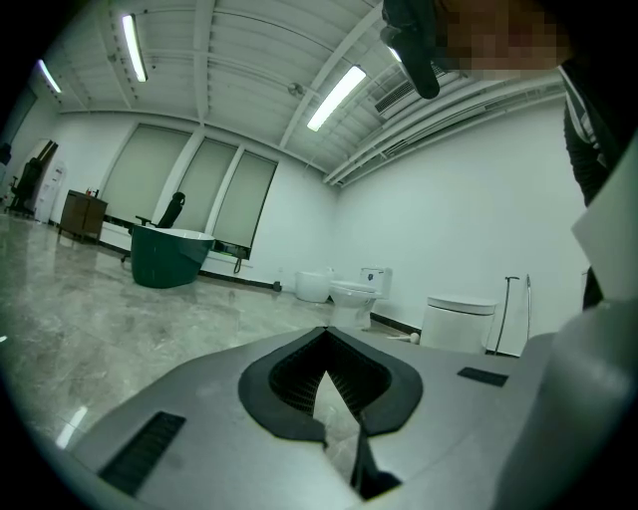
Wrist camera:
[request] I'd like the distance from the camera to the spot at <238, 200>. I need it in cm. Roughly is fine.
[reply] It's roughly 262 centimeters from the lens.
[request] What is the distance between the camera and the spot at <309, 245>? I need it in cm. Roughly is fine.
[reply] That's 311 centimeters.
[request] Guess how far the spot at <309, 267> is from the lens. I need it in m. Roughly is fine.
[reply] It's 3.09 meters away.
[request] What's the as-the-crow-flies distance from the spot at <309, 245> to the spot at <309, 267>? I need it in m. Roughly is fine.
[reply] Looks like 0.46 meters.
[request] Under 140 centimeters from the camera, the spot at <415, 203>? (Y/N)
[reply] N
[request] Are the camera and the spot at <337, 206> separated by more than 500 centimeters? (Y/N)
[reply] N
